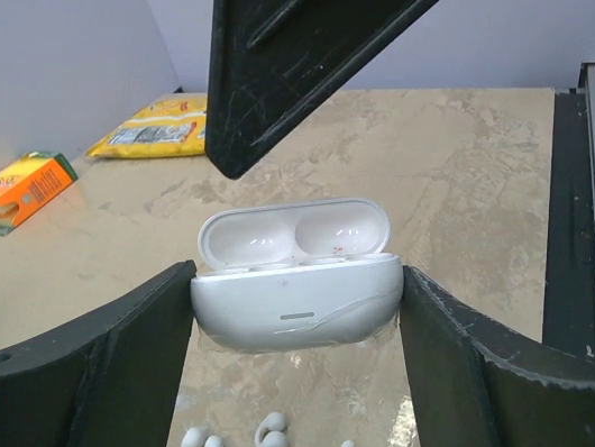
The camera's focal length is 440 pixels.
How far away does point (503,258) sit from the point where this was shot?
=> About 0.364 metres
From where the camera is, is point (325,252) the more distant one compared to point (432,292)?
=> Yes
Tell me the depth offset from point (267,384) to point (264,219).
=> About -0.178 metres
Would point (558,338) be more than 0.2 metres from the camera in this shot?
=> Yes
